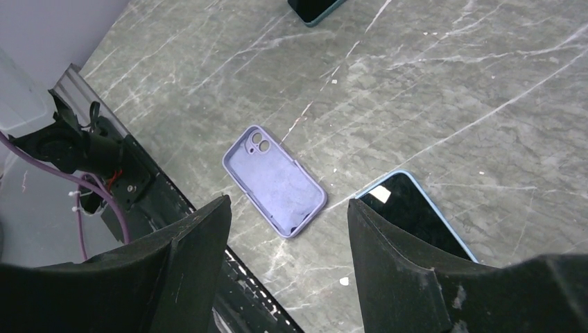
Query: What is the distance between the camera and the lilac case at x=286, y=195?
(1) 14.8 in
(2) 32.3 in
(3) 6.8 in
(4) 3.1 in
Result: 1
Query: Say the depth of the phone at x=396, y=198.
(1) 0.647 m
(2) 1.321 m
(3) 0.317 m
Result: 3
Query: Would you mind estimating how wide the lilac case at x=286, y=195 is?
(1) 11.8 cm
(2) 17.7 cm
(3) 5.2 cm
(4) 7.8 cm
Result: 4
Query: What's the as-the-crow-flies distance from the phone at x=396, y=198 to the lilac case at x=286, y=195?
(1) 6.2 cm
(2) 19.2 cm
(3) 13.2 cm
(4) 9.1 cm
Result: 3
